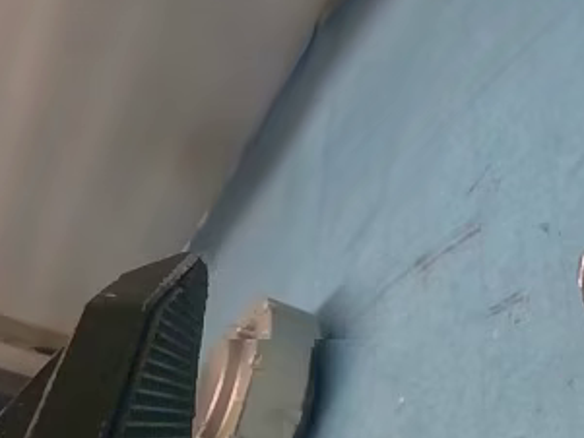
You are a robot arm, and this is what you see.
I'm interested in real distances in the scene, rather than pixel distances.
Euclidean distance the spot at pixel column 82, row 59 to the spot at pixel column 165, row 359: 28 inches
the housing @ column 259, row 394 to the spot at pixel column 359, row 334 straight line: 2 inches
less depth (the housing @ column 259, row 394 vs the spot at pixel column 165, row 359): the spot at pixel column 165, row 359
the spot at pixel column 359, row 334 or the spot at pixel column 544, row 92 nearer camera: the spot at pixel column 544, row 92
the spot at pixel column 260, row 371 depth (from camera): 14 inches
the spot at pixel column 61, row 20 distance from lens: 28 inches
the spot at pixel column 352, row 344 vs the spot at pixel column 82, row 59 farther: the spot at pixel column 82, row 59
